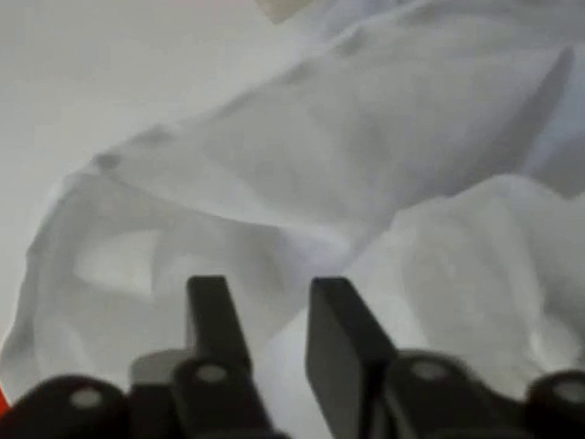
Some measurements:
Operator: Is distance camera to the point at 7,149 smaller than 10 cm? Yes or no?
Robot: No
